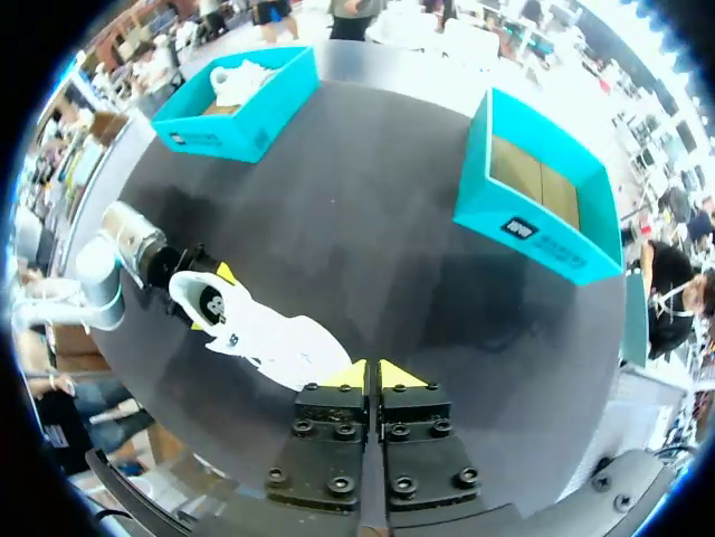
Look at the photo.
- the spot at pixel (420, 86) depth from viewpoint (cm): 48.9
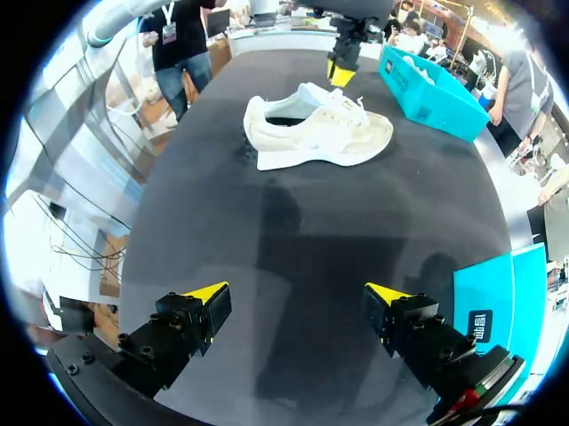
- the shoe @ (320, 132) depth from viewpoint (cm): 26.4
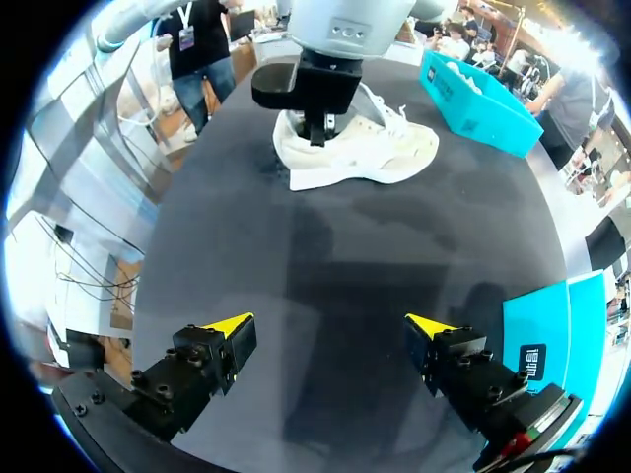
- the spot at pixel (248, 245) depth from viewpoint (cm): 28.8
